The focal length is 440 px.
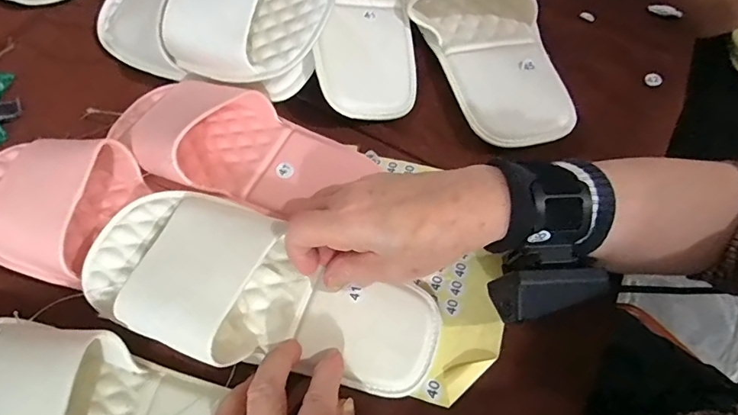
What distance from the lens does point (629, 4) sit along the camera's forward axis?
431 millimetres

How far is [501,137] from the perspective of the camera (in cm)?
34.7

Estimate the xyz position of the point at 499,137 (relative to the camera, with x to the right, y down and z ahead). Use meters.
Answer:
(0.102, -0.055, 0.347)

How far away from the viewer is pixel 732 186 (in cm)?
29.0

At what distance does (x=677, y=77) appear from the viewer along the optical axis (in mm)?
390

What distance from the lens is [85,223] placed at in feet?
1.089

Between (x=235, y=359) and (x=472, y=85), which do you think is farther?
(x=472, y=85)

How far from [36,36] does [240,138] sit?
0.276m

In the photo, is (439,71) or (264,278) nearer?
(264,278)

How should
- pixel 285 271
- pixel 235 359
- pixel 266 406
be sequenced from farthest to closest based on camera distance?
pixel 285 271, pixel 235 359, pixel 266 406

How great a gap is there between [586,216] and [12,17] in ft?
1.869

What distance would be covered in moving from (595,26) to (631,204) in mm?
207

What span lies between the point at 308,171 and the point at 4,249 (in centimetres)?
22.1

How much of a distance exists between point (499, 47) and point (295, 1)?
0.179 meters

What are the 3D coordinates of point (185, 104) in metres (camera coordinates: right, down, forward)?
(-0.150, -0.084, 0.359)

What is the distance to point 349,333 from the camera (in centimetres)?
28.8

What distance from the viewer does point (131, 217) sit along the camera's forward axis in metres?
0.304

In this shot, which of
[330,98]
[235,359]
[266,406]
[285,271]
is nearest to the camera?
[266,406]

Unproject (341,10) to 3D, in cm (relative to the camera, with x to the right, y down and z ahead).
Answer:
(-2.4, -16.9, 38.0)

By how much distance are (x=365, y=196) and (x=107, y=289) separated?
7.27 inches

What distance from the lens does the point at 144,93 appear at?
40.7 cm

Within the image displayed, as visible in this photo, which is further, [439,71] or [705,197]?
[439,71]

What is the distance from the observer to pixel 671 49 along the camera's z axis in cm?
40.3
